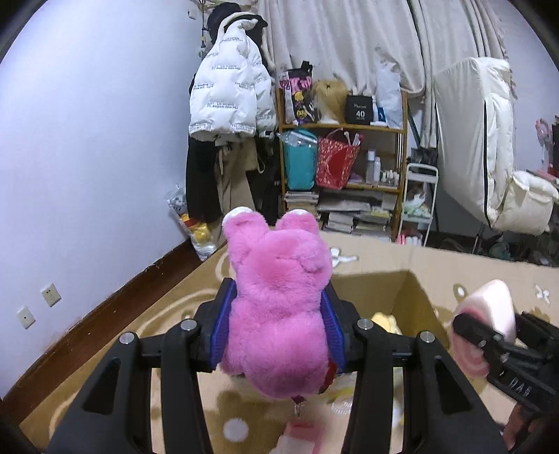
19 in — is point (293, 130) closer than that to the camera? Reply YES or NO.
NO
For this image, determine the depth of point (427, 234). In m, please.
roughly 1.014 m
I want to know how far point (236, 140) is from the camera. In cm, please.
roughly 105.3 cm
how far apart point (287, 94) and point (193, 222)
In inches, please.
roughly 34.3 in
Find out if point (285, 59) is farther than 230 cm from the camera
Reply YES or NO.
NO
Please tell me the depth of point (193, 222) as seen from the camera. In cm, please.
roughly 116.8 cm
